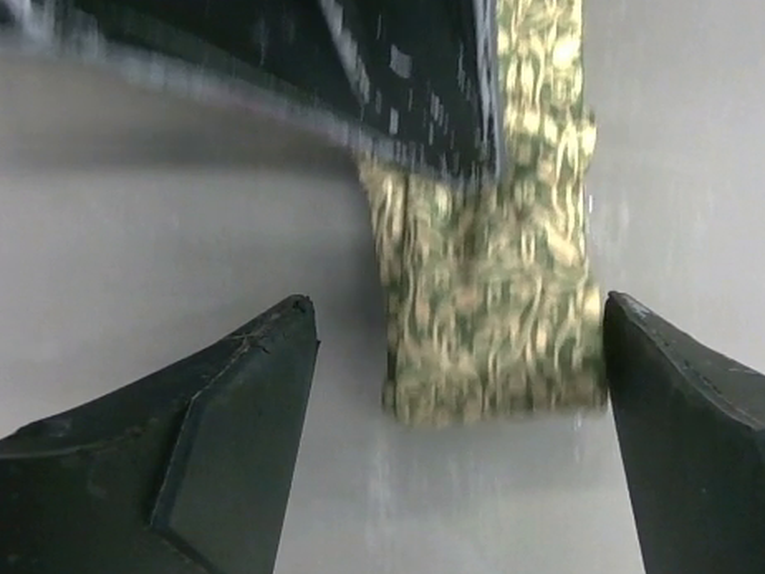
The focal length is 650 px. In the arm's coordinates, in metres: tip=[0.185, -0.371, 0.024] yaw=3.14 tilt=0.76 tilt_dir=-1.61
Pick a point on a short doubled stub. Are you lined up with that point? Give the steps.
Short doubled stub: at (494, 310)
Where the gripper would land, going straight down: (456, 310)
Gap right in the picture ≈ 0.007 m
Gap up in the picture ≈ 0.003 m
Picture right, in the arm's axes = (cos(yaw), sin(yaw)) = (cos(3.14), sin(3.14)) = (-1.000, 0.002)
Picture up, in the arm's axes = (-sin(yaw), cos(yaw)) = (-0.002, -1.000)
Move = gap right × picture right + gap up × picture up = 0.007 × (-1.000, 0.002) + 0.003 × (-0.002, -1.000) = (-0.007, -0.003) m
Target = tip + move = (0.185, -0.371) + (-0.007, -0.003) = (0.178, -0.374) m
Length of the move = √((-0.007)² + (-0.003)²) = 0.008 m
Lined up (within 0.02 m)? 0.008 < 0.02, so yes
